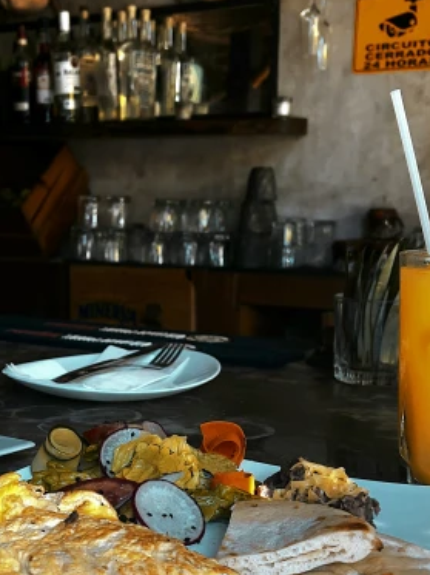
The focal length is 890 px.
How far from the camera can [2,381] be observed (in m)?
1.47

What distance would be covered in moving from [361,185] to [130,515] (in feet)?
11.7

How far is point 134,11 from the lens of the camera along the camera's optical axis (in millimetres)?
4294

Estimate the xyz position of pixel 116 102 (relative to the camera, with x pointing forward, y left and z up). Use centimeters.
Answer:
(425, 47, 87)

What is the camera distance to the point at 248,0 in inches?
166

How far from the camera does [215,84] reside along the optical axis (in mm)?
4340

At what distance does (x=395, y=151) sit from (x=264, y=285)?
87 cm

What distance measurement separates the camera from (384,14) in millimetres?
4039

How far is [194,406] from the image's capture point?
1321 mm

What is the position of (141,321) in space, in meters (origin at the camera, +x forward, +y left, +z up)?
(4.11, 0.34, -0.16)

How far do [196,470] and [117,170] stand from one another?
4.01m

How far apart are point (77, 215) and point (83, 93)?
623mm

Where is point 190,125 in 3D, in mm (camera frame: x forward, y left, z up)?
(4056, 115, 725)

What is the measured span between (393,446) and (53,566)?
637 mm

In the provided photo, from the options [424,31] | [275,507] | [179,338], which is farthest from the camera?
[424,31]

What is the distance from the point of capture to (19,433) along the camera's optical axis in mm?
1137

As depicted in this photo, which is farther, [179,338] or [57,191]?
[57,191]

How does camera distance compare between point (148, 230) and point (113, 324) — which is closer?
point (113, 324)

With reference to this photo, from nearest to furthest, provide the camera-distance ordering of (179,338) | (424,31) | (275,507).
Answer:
(275,507), (179,338), (424,31)

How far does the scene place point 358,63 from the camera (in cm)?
411

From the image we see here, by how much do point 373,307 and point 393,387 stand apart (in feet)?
0.53

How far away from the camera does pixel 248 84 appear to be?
14.0ft

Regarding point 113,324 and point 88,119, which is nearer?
point 113,324
